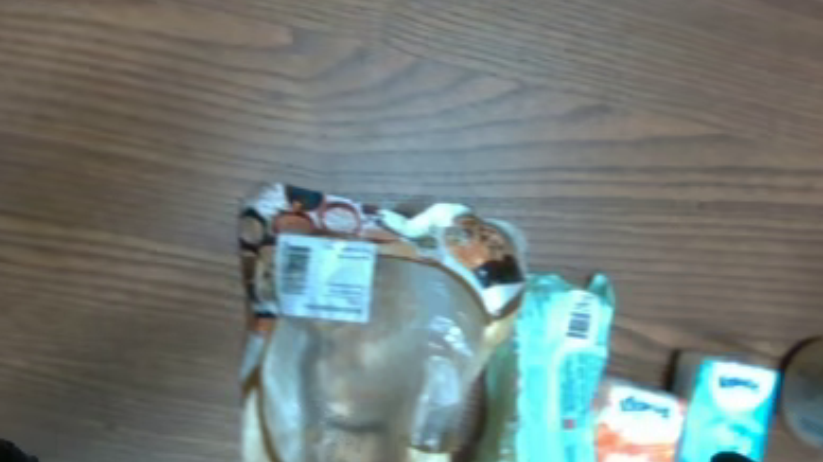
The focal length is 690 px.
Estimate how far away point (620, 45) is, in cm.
39.6
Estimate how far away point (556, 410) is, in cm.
35.6
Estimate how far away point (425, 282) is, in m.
0.325
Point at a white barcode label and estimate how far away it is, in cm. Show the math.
Location: (325, 268)
Edge pixels: (275, 273), (372, 284)
Apparent size = √((372 - 275)² + (284 - 273)²) = 98 px
True size ≈ 4.9 cm
Distance from the camera = focal length · true size / apparent size = 690 · 4.9 / 98 = 34.5 cm
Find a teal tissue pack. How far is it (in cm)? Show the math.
Location: (537, 448)
Edge pixels: (487, 381), (594, 392)
Apparent size = √((594 - 487)² + (392 - 381)²) = 108 px
True size ≈ 5.8 cm
Distance from the camera = focal length · true size / apparent size = 690 · 5.8 / 108 = 37.1 cm
